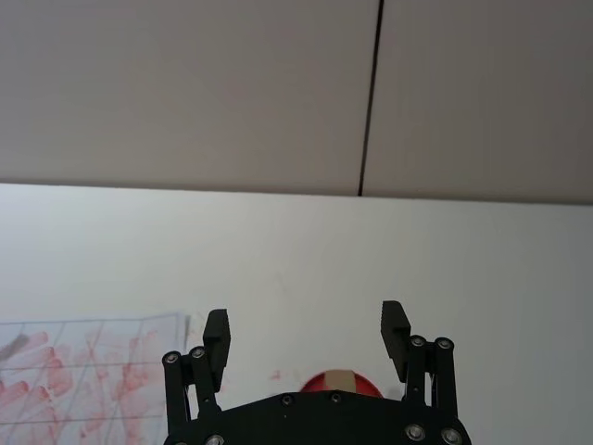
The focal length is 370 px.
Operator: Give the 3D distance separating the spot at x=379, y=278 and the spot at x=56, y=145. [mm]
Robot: 383 mm
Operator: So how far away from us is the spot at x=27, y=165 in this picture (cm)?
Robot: 43.6 cm
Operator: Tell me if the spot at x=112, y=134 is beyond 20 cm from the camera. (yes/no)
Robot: Yes
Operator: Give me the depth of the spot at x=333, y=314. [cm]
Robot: 31.1 cm
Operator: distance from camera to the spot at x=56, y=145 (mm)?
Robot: 410 mm
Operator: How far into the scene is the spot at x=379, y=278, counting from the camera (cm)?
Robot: 33.3 cm
